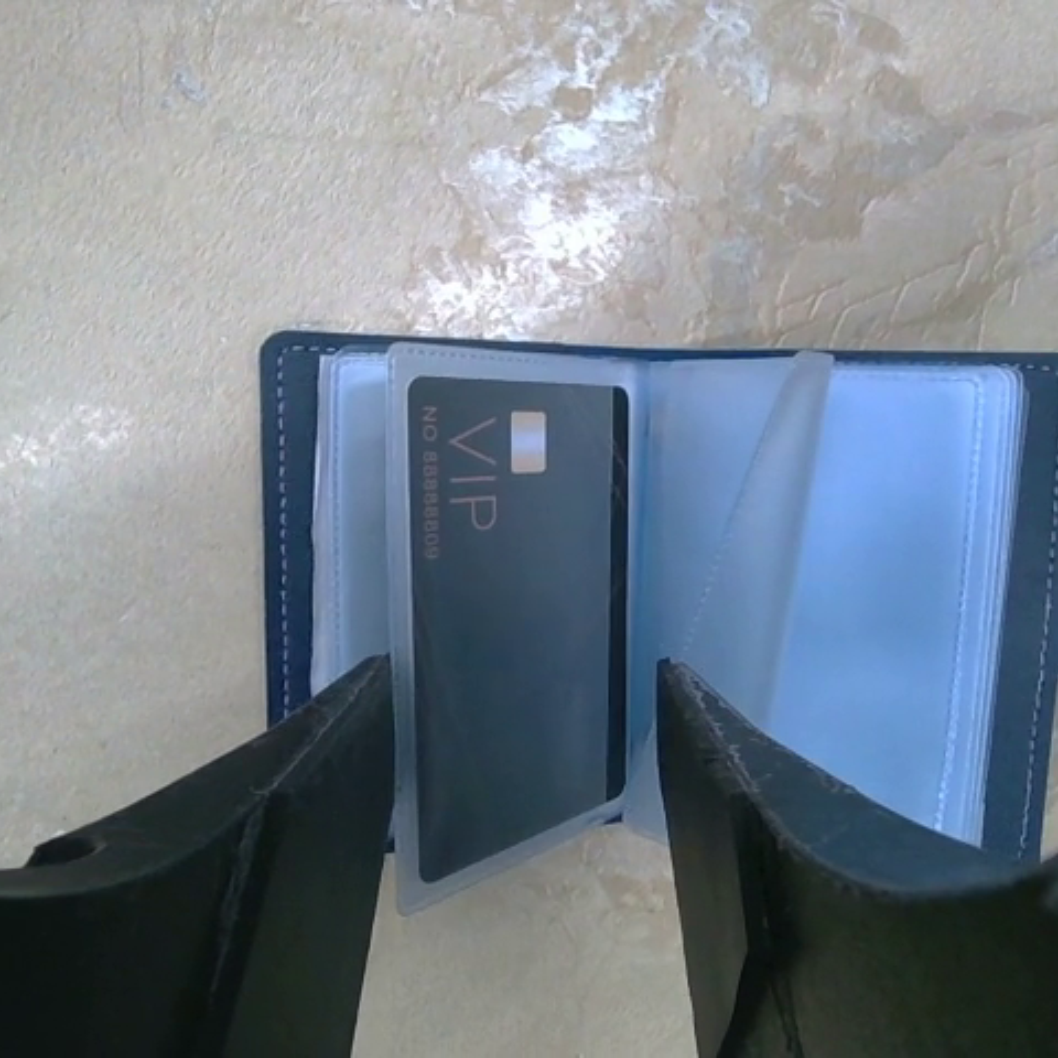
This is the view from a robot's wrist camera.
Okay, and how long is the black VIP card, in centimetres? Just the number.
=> 8.5
